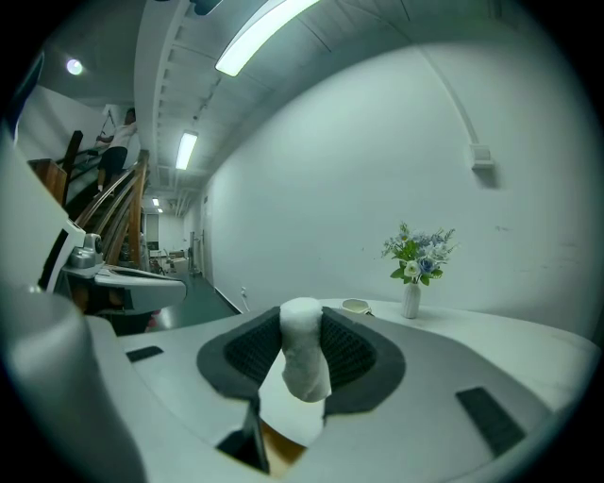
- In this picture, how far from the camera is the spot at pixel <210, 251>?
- The spot at pixel <210, 251> sits about 89.6 inches away.
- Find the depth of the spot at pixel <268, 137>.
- I'd estimate 43.7 inches.
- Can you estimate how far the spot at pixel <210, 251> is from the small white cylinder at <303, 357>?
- Roughly 106.9 inches in a straight line.
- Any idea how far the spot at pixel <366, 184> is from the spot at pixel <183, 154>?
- They're about 97.5 inches apart.
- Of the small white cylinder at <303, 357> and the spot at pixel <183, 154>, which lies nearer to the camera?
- The small white cylinder at <303, 357> is nearer.
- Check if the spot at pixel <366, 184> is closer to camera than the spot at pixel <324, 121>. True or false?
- true
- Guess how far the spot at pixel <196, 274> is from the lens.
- The depth is 118.0 inches.
